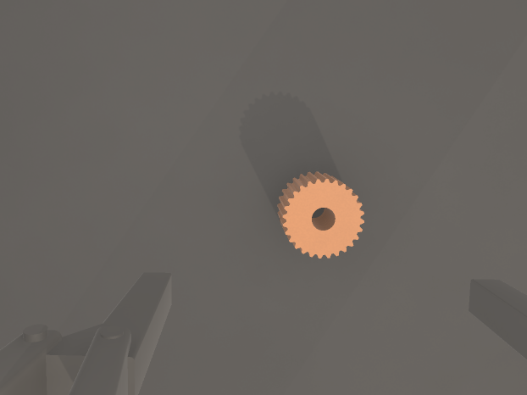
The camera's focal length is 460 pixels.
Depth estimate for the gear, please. The camera is 203 millimeters from the gear.
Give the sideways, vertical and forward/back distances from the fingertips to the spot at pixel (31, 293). 125 millimeters to the left, 36 millimeters down and 87 millimeters forward, gripper frame.
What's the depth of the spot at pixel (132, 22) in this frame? Roughly 211 millimeters.
